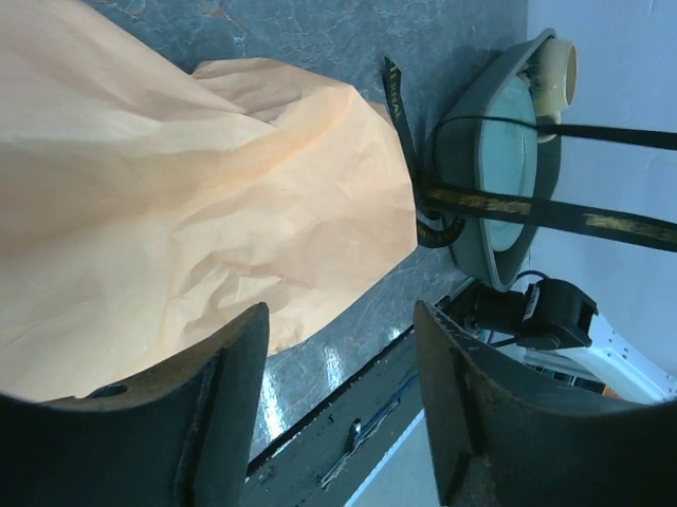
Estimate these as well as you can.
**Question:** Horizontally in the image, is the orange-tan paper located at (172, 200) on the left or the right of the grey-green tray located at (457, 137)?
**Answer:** left

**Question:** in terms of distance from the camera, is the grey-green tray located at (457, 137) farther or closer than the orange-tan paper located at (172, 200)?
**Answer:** farther

